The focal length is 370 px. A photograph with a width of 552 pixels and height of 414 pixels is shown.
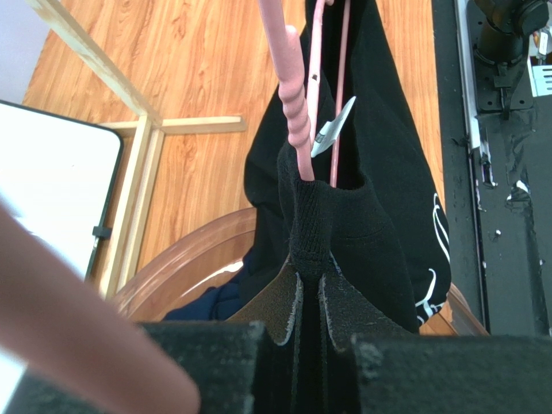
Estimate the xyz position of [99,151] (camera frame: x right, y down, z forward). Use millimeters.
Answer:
(-254, -80, 567)

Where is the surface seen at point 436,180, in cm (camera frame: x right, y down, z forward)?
(20.7, -3.4, 46.4)

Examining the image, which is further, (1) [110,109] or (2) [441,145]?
(1) [110,109]

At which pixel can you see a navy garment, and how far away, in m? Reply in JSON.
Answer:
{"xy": [210, 306], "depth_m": 0.410}

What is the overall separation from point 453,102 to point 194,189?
39.1cm

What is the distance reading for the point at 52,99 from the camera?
0.690 metres

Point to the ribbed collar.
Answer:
(317, 233)

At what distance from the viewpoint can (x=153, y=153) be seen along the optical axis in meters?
0.575

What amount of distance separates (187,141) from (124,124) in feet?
0.328

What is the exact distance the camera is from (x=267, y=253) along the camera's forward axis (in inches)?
14.54

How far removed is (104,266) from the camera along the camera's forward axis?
524 millimetres

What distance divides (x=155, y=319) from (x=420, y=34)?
0.541 meters

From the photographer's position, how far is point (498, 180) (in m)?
0.442

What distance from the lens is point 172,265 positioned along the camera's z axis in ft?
1.330

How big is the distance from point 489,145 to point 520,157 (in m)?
0.040

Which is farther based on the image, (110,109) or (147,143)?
(110,109)

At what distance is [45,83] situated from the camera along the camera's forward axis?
2.325 feet

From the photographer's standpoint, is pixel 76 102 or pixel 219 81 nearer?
pixel 219 81

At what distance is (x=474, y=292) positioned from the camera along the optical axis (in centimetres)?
41.4
